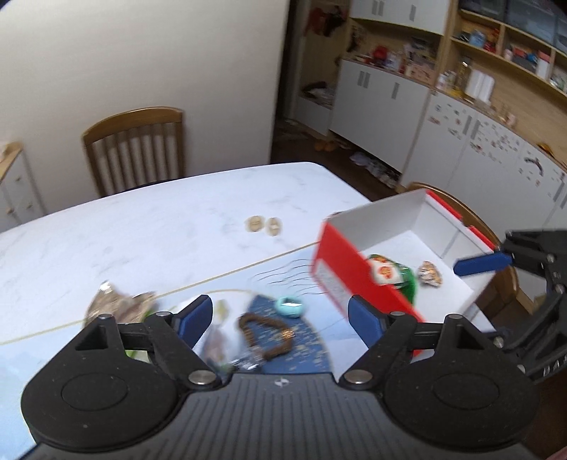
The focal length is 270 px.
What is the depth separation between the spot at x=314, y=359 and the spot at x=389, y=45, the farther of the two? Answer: 1.6m.
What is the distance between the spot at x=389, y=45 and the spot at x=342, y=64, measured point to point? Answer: 0.5m.
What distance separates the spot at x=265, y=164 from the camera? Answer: 1.6m.
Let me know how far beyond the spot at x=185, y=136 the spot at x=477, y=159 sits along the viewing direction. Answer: 0.3m.
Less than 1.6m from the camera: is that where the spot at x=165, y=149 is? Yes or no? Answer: Yes.
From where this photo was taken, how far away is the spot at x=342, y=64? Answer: 2.2m.
